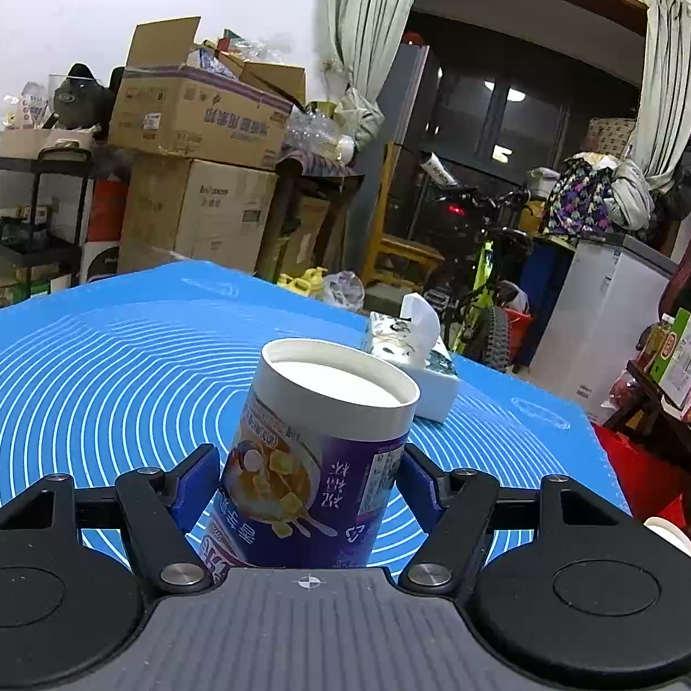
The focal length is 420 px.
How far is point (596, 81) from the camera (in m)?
2.015
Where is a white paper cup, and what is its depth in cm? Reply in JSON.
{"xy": [327, 414], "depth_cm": 10.6}
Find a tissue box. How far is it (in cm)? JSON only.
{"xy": [386, 333], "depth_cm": 41.4}
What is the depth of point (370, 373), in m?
0.133
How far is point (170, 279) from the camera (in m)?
0.563
